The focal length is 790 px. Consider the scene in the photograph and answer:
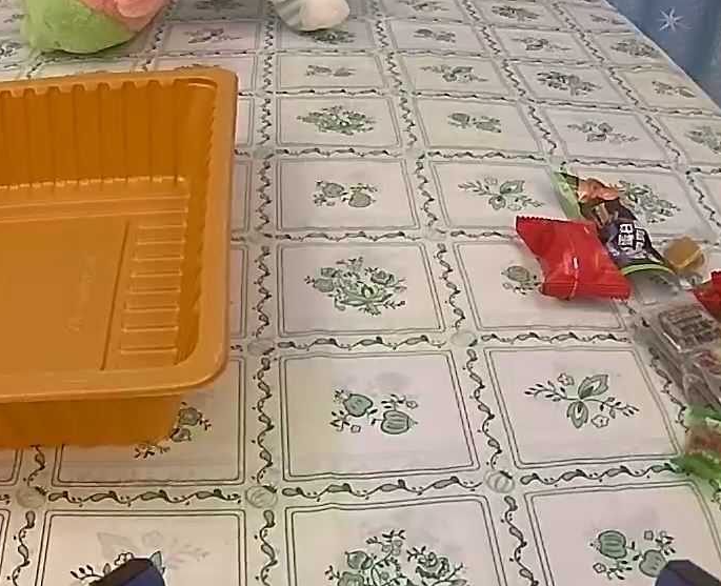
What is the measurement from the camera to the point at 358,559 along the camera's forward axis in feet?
0.979

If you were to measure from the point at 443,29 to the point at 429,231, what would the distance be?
13.16 inches

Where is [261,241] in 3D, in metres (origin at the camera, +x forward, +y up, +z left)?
(0.453, 0.030, 0.057)

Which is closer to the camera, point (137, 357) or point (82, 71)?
point (137, 357)

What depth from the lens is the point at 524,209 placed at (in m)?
0.493

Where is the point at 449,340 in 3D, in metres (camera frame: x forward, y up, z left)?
(0.395, -0.024, -0.045)

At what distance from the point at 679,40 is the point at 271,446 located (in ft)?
2.920

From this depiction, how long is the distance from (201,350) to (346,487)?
0.088 metres

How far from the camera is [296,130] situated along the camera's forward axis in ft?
1.779

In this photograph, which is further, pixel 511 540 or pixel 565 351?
pixel 565 351

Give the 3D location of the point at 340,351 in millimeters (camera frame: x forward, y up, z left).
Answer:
(386, -29, 10)

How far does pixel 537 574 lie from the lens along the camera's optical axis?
29.4cm

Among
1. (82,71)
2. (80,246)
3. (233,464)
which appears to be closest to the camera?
(233,464)

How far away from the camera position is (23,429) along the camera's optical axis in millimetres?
308

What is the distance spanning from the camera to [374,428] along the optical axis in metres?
0.350

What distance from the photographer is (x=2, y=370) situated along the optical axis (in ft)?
1.185

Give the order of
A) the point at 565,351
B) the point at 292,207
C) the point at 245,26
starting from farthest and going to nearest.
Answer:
the point at 245,26 > the point at 292,207 > the point at 565,351

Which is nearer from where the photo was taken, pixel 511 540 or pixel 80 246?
pixel 511 540

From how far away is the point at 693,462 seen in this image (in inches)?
13.08

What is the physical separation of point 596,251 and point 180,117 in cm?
26.5

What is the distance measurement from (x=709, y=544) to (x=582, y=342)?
131 millimetres

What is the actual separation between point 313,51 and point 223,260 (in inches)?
14.97

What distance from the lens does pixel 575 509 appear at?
32.0 centimetres
